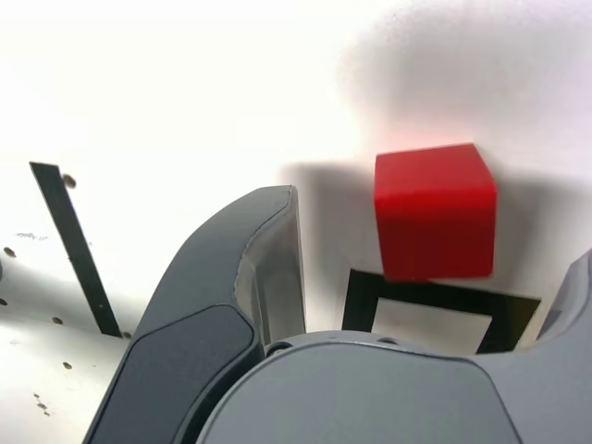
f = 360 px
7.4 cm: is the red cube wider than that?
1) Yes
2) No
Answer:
2)
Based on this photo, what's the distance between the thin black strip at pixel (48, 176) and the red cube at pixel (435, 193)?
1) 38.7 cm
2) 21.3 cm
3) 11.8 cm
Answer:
2)
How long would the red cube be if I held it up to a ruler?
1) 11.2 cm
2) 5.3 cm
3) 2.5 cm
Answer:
2)
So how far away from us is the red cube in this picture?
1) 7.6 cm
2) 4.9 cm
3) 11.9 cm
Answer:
3)
